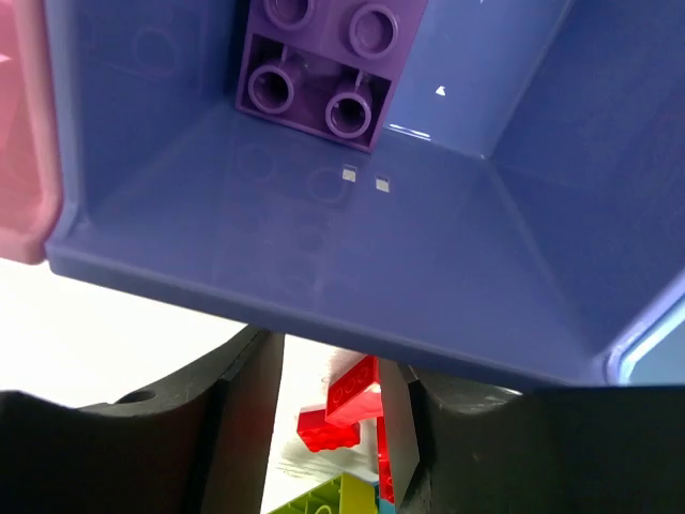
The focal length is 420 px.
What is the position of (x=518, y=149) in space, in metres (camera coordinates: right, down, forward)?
(0.042, -0.027, 0.101)

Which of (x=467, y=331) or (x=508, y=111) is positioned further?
(x=508, y=111)

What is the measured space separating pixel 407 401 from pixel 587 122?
0.201ft

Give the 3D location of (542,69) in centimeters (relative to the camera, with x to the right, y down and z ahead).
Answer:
(4.6, -4.4, 9.7)

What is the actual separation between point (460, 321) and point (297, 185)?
0.039 meters

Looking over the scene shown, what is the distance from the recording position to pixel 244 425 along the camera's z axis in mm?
89

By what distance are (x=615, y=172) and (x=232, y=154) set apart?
6.8cm

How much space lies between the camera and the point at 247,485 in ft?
0.300

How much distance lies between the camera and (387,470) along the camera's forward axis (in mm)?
181

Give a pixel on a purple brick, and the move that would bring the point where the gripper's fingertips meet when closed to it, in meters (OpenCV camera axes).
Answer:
(321, 64), offset (0.000, -0.062, -0.056)

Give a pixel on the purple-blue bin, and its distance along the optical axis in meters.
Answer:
[321,268], 0.066 meters

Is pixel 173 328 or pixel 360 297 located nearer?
pixel 360 297

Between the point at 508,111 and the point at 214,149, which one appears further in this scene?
the point at 508,111

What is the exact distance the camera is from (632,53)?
0.071 meters

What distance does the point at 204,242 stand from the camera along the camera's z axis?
0.062 meters

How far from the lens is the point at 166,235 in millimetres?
61

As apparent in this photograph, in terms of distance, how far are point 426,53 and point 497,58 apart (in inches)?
0.65

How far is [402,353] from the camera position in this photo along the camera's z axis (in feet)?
0.199

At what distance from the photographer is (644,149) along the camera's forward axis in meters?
0.064
